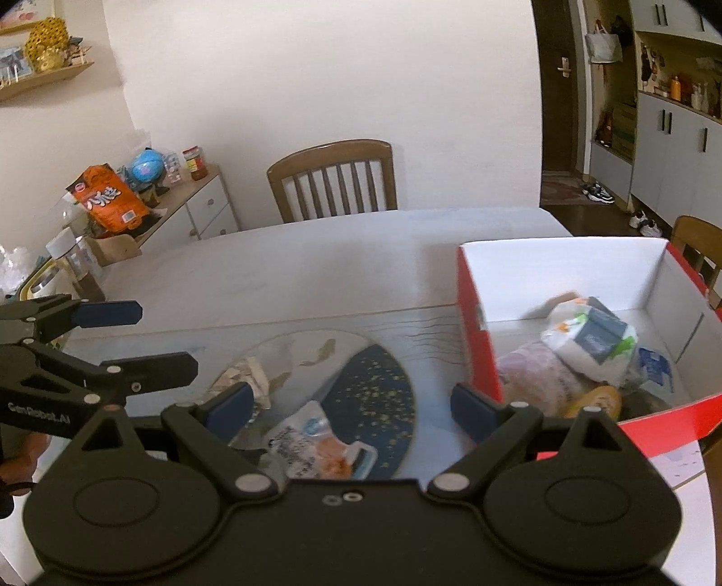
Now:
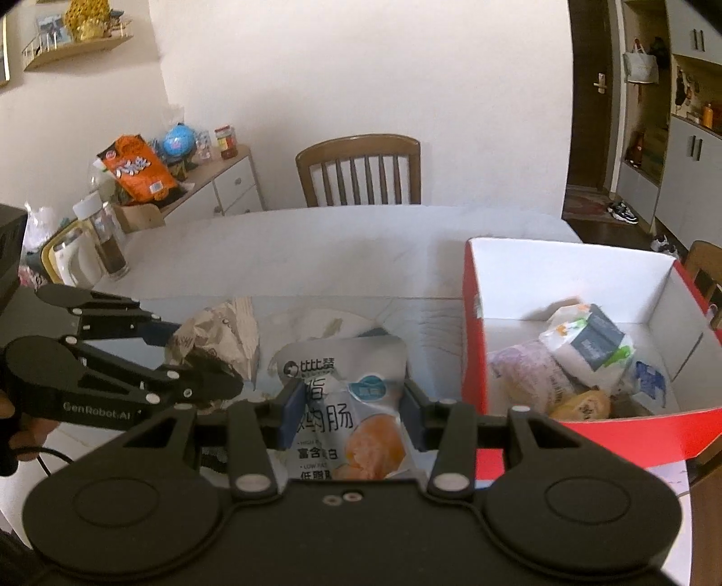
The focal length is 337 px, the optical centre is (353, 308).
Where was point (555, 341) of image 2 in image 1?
[557, 338]
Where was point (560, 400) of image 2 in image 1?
[570, 400]
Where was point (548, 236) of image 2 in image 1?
[536, 231]
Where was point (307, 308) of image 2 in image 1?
[296, 330]
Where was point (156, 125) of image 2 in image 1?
[123, 152]
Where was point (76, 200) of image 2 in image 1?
[48, 238]
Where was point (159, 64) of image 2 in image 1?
[121, 90]
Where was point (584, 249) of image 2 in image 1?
[575, 243]
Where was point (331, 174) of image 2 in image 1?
[304, 185]
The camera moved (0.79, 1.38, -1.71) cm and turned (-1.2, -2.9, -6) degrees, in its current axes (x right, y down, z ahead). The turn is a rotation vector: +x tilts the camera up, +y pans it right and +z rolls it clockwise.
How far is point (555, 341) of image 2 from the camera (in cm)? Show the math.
Same point in image 1: (557, 338)
Lens distortion: too large to triangulate
Depth ≈ 30.1 cm
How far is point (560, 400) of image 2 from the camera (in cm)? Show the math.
Same point in image 1: (570, 400)
Lens distortion: too large to triangulate
Depth ≈ 24.8 cm
